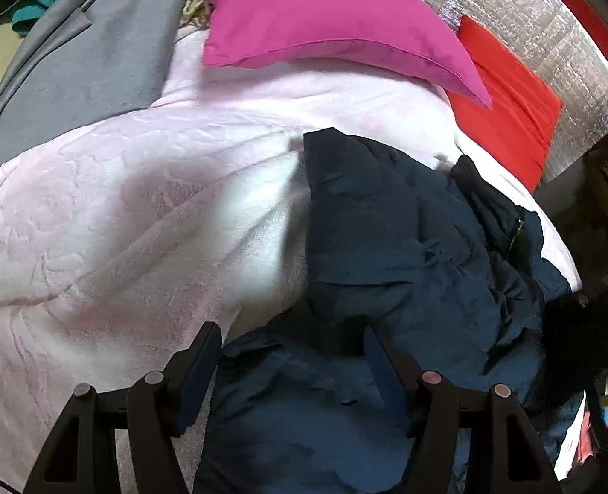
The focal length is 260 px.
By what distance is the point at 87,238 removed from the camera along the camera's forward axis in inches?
5.44

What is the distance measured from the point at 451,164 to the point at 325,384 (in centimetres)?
33.5

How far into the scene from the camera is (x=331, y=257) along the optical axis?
0.137 metres

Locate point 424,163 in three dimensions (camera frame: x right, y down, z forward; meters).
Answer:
(0.152, -0.105, 0.293)

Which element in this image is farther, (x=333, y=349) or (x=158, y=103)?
(x=158, y=103)

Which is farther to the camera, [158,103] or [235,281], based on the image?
[158,103]

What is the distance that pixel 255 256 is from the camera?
0.162 m

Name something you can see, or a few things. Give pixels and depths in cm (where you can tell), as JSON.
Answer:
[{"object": "grey garment", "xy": [90, 59]}, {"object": "silvery wall", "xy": [547, 29]}, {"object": "magenta pillow", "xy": [325, 16]}, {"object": "pale pink bedspread", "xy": [98, 221], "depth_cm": 14.7}, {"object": "dark navy garment", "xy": [397, 256], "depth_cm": 14.1}, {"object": "red pillow", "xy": [508, 106]}]

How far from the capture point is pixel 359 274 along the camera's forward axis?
0.133 metres

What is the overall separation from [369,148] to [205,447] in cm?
25.7

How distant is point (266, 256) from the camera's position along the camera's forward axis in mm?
164

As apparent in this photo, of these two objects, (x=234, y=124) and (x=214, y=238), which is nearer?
(x=214, y=238)

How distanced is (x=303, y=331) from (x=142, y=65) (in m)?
0.312

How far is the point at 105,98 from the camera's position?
0.186 metres

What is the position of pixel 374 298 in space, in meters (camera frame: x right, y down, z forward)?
(0.036, 0.026, 0.130)

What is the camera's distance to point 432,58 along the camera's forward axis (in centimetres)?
20.6

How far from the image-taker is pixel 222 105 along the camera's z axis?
0.255 meters
